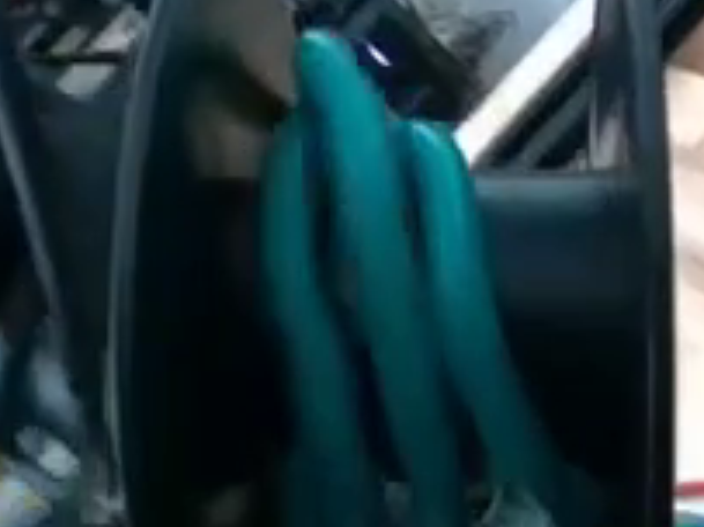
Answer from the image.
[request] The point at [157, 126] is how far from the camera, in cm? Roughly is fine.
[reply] 10 centimeters
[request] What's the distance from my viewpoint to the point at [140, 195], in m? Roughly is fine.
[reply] 0.10 meters
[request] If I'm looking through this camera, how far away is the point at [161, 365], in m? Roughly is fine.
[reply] 0.10 meters
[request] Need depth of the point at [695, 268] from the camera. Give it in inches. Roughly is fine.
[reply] 20 inches
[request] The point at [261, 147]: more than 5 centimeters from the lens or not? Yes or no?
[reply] yes
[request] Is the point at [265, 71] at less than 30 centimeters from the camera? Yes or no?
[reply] yes
